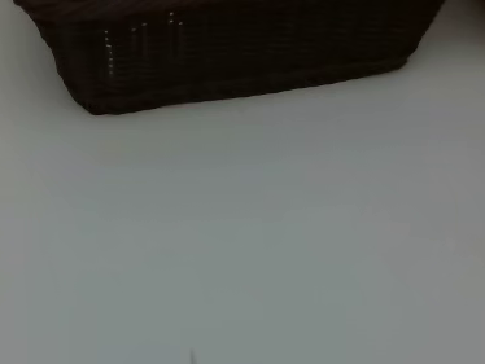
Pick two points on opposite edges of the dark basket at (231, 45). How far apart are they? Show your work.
True size ≈ 25.0 cm
Edges: (47, 44), (418, 44)
Size in pixels = 418 − 47 = 371 px
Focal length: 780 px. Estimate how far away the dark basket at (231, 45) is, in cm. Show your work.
Distance from the camera = focal length × true size ÷ size in pixels = 780 × 25.0 ÷ 371 = 52.6 cm
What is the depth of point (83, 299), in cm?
44.8
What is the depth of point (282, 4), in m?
0.473
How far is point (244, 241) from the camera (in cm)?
47.8
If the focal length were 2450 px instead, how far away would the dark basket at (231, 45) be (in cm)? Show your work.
Distance from the camera = focal length × true size ÷ size in pixels = 2450 × 25.0 ÷ 371 = 165.1 cm
